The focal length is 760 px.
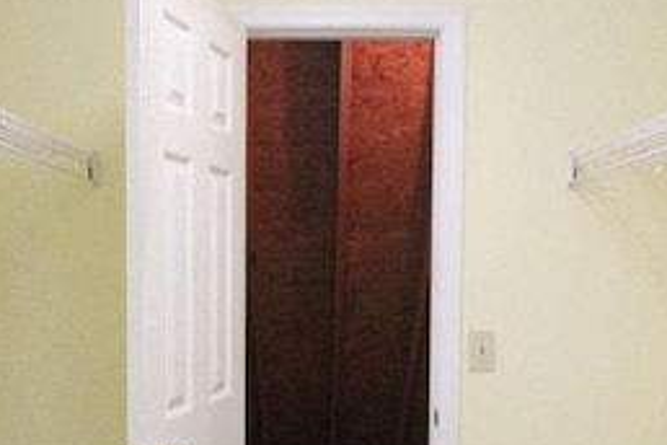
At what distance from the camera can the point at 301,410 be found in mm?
4586

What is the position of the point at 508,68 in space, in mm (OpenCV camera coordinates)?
(497, -426, 2267)

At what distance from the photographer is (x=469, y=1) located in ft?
7.49

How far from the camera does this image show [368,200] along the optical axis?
3715 mm

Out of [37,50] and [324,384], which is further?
[324,384]

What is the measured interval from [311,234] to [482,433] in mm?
1871

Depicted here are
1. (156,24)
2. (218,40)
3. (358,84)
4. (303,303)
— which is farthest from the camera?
(303,303)

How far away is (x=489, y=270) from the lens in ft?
7.25

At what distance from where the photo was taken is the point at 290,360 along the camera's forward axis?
4312 millimetres

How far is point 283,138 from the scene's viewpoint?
3616 mm

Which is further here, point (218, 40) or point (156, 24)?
point (218, 40)

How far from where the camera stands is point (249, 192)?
12.3 feet

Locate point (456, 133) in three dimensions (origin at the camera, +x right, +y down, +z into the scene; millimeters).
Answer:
(348, -242, 2226)

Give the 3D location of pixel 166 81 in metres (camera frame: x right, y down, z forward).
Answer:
(-0.37, -0.30, 1.73)

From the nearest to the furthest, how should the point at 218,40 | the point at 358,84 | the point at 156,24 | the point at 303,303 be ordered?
the point at 156,24
the point at 218,40
the point at 358,84
the point at 303,303

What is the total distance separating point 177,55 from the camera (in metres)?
1.80

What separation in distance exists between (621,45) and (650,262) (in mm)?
628

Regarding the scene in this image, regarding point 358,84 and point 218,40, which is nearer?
point 218,40

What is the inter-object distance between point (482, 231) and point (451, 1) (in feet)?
2.16

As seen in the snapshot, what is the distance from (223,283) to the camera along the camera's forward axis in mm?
2025

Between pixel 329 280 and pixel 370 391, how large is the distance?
0.87 metres

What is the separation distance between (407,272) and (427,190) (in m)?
0.50

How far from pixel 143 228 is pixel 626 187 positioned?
1.40m
